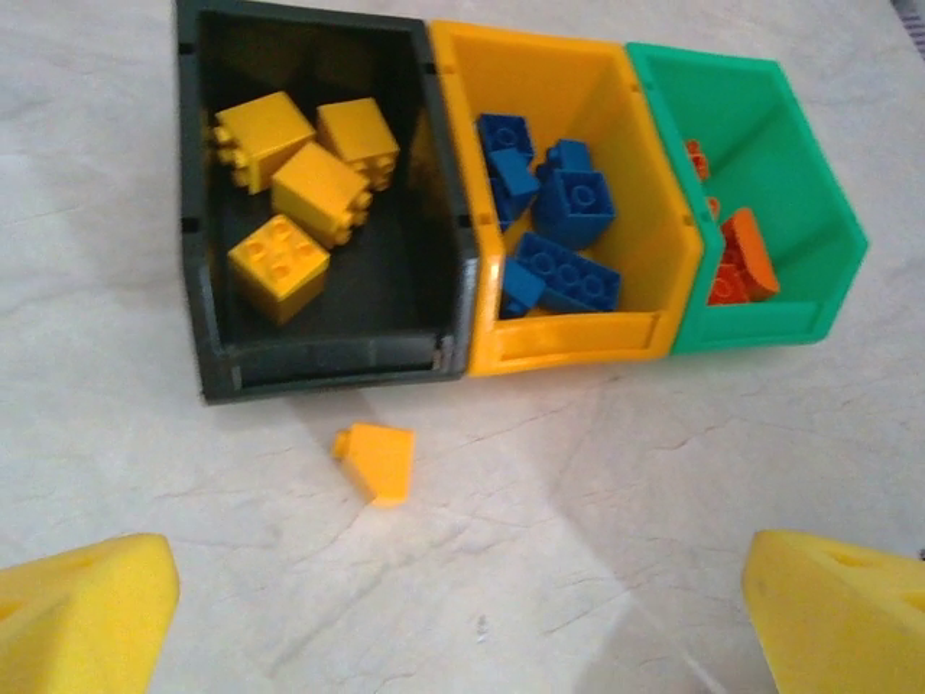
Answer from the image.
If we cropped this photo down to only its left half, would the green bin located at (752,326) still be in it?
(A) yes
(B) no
B
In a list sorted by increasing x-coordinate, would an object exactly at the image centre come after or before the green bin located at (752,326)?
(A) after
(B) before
B
